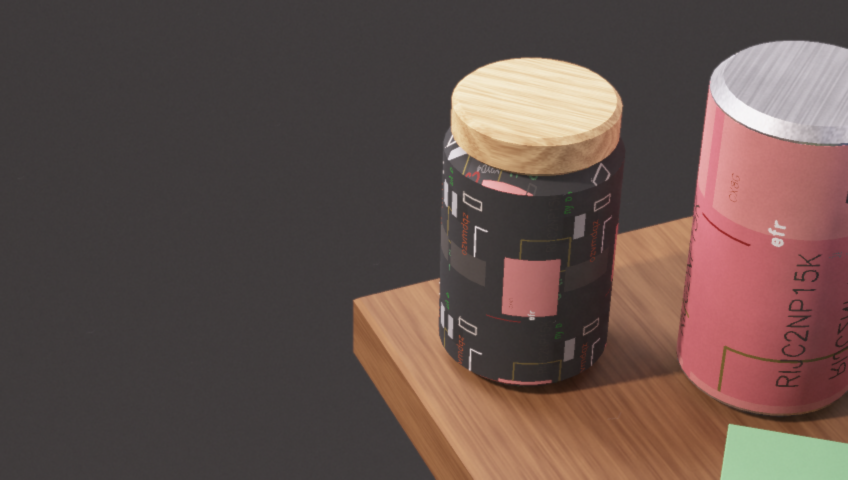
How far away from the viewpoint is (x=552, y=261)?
0.60 meters

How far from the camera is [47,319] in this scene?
1.72 metres

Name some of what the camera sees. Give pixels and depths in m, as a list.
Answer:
- jar (529, 220): 0.588 m

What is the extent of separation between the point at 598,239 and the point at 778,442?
0.312 feet

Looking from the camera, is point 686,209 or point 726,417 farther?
point 686,209

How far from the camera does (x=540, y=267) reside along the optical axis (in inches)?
23.60

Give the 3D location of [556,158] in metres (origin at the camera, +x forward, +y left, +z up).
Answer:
(0.578, -0.044, 0.027)

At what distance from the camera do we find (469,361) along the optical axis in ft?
2.08

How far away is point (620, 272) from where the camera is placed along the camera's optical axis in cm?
69.8

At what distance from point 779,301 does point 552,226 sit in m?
0.08

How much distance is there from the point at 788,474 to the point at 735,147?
0.354 feet

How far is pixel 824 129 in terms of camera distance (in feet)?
1.82

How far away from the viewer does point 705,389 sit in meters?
0.63

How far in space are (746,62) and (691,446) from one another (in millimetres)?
136

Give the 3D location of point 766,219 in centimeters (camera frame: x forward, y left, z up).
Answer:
(57.6, -11.4, 0.7)

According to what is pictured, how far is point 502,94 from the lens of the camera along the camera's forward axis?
23.55 inches

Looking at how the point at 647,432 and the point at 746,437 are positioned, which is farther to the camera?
the point at 647,432

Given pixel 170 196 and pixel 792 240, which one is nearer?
pixel 792 240
